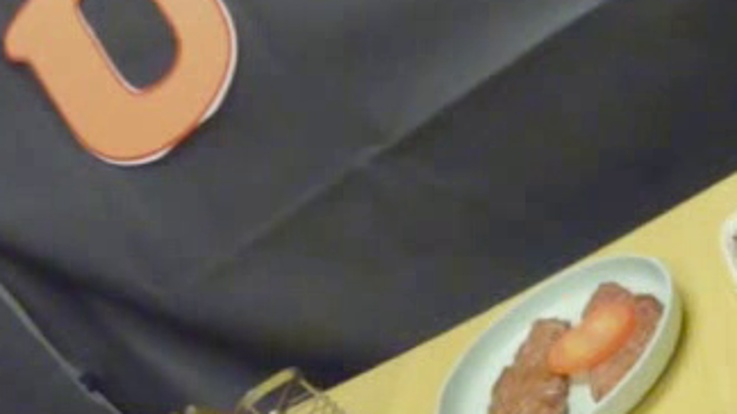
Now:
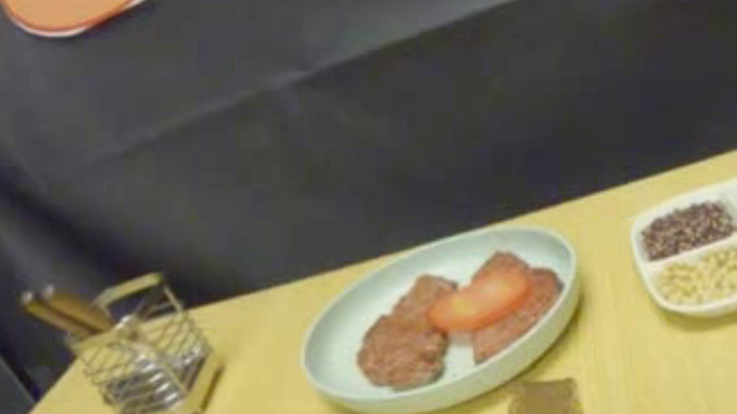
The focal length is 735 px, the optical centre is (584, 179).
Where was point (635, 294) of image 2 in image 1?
[734, 306]
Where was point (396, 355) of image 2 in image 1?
[522, 405]
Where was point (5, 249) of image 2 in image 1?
[155, 365]
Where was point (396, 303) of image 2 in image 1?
[516, 352]
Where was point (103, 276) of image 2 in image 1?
[247, 375]
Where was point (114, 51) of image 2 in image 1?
[201, 164]
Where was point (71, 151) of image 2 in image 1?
[188, 257]
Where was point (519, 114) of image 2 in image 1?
[603, 136]
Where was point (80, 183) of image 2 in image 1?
[205, 284]
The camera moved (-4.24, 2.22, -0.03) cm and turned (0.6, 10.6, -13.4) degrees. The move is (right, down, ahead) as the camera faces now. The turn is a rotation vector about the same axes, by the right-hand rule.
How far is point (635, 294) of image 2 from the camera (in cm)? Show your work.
In image 1: (734, 306)
Lens distortion: too large to triangulate
Estimated depth ~ 47.4 cm
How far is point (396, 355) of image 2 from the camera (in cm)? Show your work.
In image 1: (522, 405)
Lens distortion: too large to triangulate
Estimated depth ~ 45.2 cm
